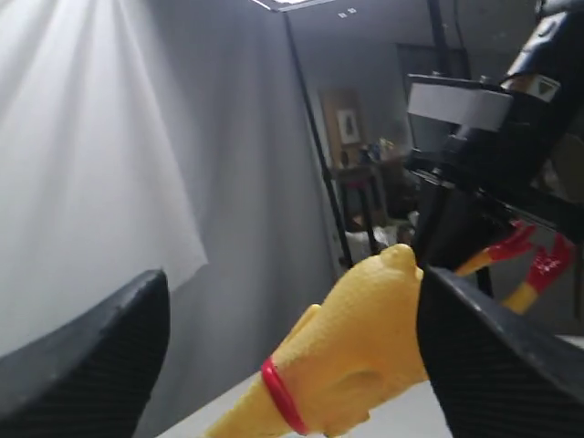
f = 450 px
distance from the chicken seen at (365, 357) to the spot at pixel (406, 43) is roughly 390.6cm
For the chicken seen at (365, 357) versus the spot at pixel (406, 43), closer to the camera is the chicken seen at (365, 357).
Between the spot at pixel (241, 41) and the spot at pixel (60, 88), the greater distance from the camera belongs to the spot at pixel (241, 41).
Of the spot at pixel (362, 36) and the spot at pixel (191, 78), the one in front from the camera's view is the spot at pixel (191, 78).
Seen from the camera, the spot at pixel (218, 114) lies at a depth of 114.9cm.
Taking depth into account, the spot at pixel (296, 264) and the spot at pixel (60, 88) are 69.2cm apart.
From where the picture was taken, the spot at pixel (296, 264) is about 121.8cm away.
